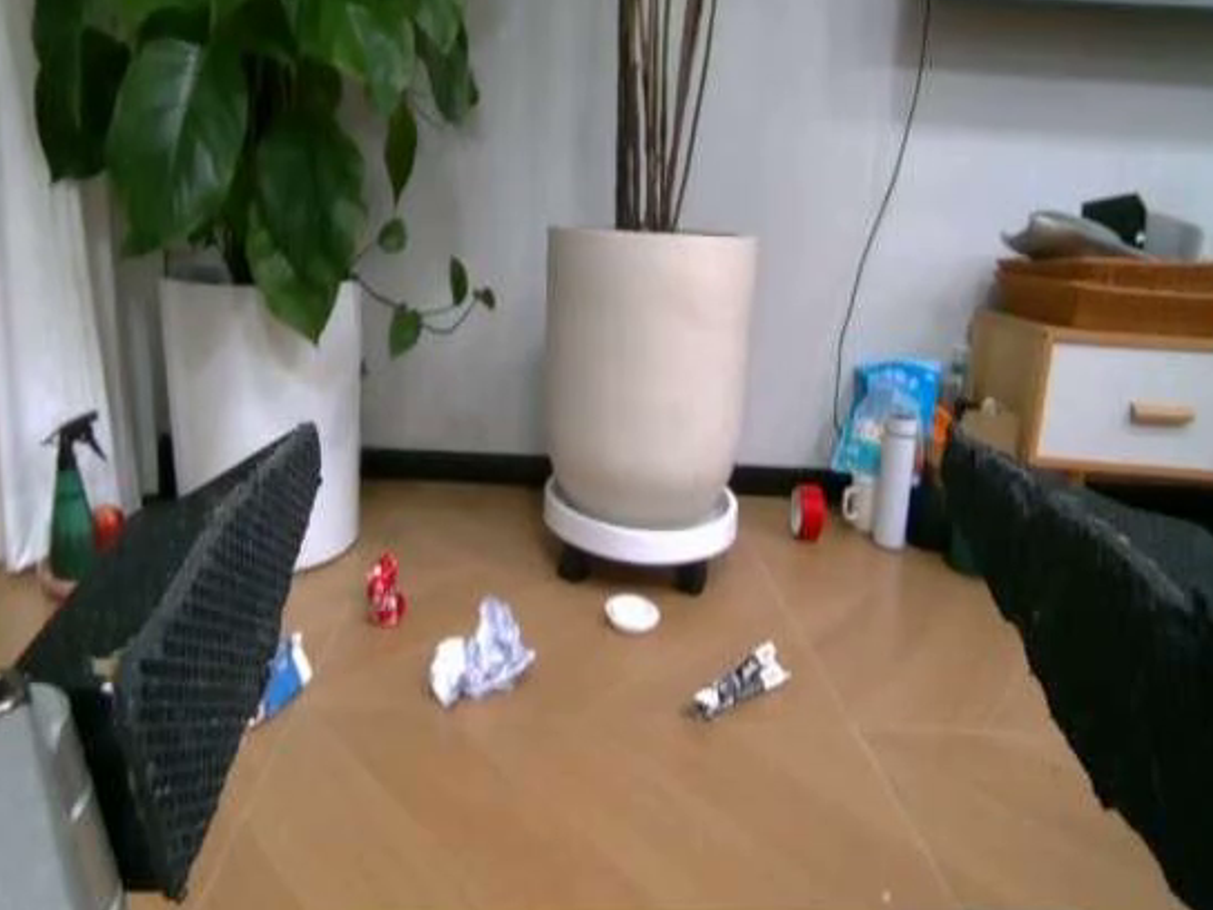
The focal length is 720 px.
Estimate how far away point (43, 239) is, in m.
1.244
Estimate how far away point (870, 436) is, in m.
1.653
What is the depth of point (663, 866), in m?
0.802
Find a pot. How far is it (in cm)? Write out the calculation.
Pixel: (645, 308)
Edges: (547, 375), (743, 384)
Size in the image = sqrt((743 - 547)^2 + (384 - 375)^2) = 196 px
Real size: about 36.3 cm
Depth = focal length * real size / size in the image = 720 * 36.3 / 196 = 133.3 cm
